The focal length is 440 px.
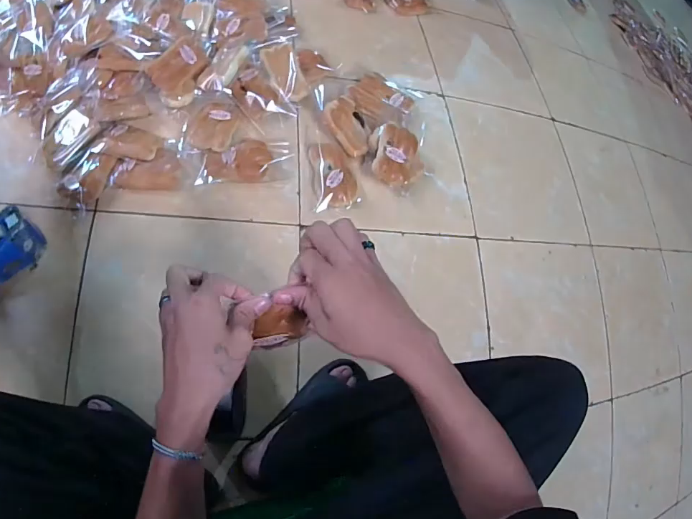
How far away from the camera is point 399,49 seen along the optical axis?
1.11 metres

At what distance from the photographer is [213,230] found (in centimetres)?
79.3

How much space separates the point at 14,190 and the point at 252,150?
1.629ft

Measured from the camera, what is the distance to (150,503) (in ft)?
1.00

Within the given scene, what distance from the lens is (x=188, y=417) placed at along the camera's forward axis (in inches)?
12.62

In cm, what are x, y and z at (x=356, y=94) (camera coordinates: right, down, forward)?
(3.5, -37.4, 96.7)

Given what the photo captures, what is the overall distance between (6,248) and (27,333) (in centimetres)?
15.8

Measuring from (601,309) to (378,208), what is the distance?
68.2cm

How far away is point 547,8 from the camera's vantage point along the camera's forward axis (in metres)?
1.52

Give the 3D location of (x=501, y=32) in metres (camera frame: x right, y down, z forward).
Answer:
(0.590, -0.749, 1.331)

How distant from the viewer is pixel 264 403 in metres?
0.73

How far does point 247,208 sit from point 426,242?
37.3 cm

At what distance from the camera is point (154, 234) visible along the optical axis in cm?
75.6

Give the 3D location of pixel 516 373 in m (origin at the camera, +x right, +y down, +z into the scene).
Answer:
(0.203, 0.131, 0.472)

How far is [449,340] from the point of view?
86.0 cm

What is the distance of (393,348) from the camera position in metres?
0.38
